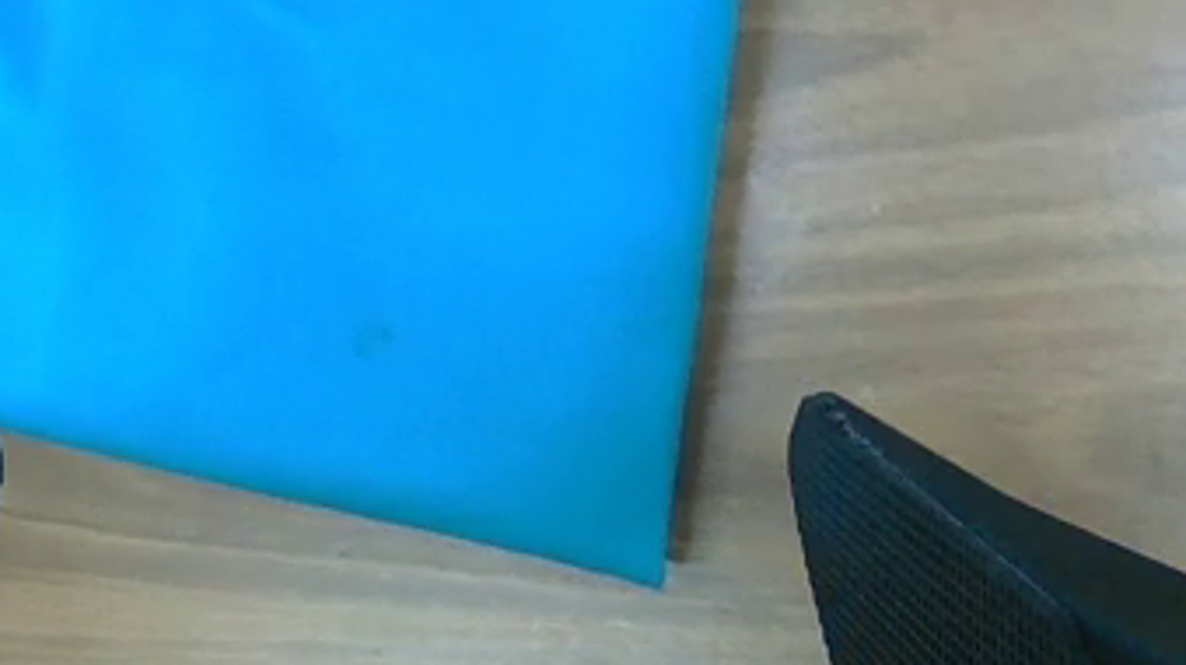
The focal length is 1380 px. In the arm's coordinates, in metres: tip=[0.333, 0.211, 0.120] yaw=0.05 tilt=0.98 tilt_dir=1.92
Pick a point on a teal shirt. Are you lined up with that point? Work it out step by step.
Teal shirt: at (257, 5)
Spot straight below the gripper: (617, 392)
Offset right in the image ~ -0.068 m
Offset up in the image ~ 0.071 m
Image right, in the arm's axes = (cos(yaw), sin(yaw)) = (cos(0.05), sin(0.05)) = (0.999, 0.050)
Image up, in the arm's axes = (-sin(yaw), cos(yaw)) = (-0.050, 0.999)
Move = offset right * image right + offset up * image up = -0.068 * (0.999, 0.050) + 0.071 * (-0.050, 0.999) = (-0.071, 0.068) m
Goal = tip + move = (0.333, 0.211) + (-0.071, 0.068) = (0.262, 0.279) m
Distance to move = sqrt((-0.071)**2 + 0.068**2) = 0.098 m
Lined up (within 0.02 m)? 0.098 >= 0.02, so no
